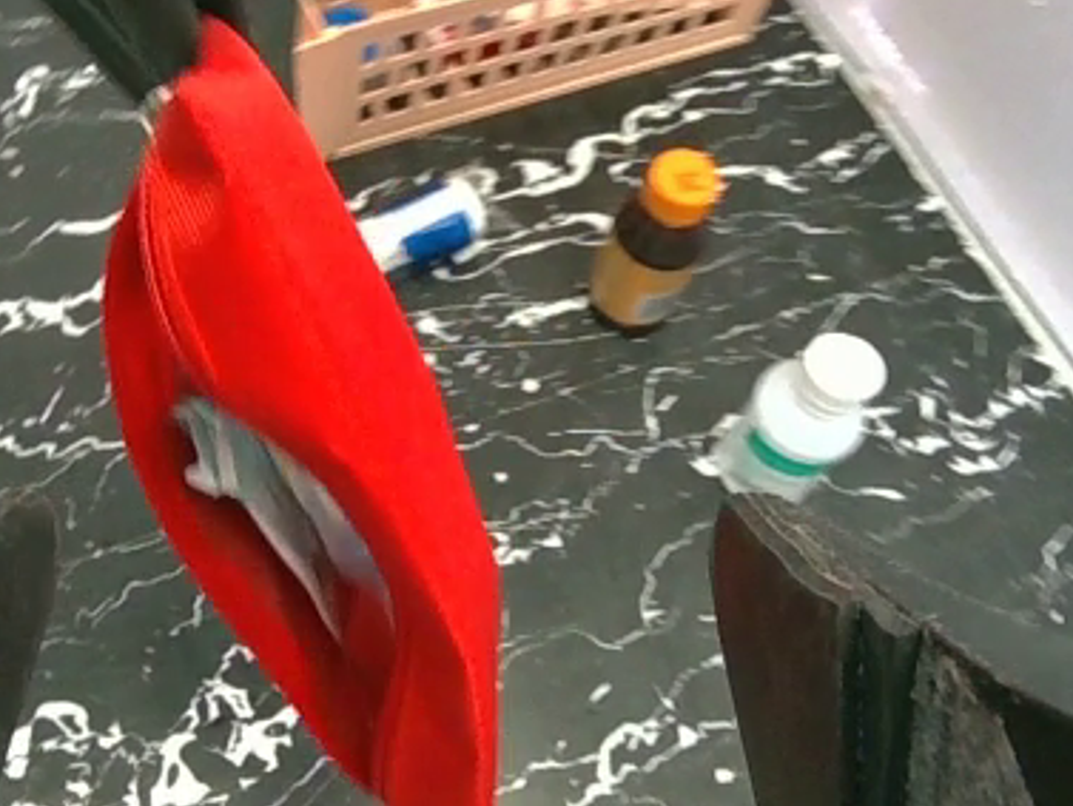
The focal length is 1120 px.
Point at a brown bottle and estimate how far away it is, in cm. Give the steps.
Location: (658, 232)
Opposite edges: (616, 217), (697, 258)
Span in pixels = √((697 − 616)² + (258 − 217)²) = 91 px
Real span ≈ 3.9 cm
Distance = focal length × real span / span in pixels = 1120 × 3.9 / 91 = 48.0 cm
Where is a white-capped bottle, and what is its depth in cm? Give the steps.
Location: (798, 428)
Opposite edges: (754, 388), (854, 448)
Span in pixels = √((854 − 754)² + (448 − 388)²) = 117 px
Real span ≈ 4.6 cm
Distance = focal length × real span / span in pixels = 1120 × 4.6 / 117 = 44.0 cm
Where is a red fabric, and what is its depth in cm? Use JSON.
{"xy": [249, 300], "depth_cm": 17.5}
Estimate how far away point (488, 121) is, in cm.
59.3
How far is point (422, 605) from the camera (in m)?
0.20
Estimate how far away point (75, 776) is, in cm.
43.1
